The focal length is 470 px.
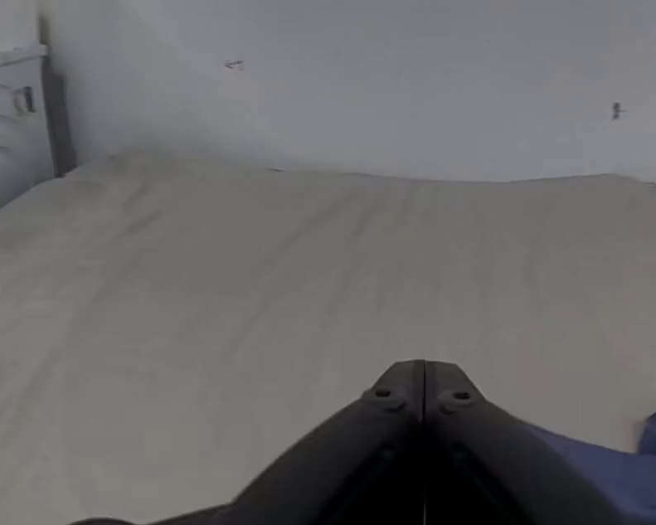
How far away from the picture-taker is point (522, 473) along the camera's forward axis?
7.0cm

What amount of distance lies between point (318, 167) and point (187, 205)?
1.278 feet

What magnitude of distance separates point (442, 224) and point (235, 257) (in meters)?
0.376

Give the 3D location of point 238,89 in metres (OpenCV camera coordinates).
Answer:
(-0.245, -0.435, 1.160)

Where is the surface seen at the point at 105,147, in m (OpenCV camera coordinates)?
(-0.706, -0.322, 1.356)

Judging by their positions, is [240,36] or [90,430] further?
[240,36]

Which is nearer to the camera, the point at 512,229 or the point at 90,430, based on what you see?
the point at 90,430

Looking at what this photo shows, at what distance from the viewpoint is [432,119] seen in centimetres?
107.4

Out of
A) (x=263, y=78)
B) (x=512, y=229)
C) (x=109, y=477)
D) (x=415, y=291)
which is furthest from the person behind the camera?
(x=263, y=78)

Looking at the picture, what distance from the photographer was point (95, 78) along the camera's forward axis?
1.256 m

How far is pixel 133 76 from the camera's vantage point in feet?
4.004

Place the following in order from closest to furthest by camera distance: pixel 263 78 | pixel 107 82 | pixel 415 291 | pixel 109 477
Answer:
pixel 109 477, pixel 415 291, pixel 263 78, pixel 107 82

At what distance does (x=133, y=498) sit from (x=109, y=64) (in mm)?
1225

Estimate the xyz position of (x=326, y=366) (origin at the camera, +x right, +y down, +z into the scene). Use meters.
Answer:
(-0.004, 0.120, 0.542)

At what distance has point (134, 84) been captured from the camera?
123.0 cm

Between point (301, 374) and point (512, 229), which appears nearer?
point (301, 374)

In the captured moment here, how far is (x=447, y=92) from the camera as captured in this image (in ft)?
3.386

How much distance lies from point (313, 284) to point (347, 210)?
0.270 m

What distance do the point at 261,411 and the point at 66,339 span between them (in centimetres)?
29.6

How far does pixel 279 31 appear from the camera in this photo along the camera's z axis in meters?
1.060

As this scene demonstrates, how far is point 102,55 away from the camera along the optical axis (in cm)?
121.5

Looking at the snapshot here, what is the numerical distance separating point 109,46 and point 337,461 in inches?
56.73

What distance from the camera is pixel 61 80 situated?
1.294 m
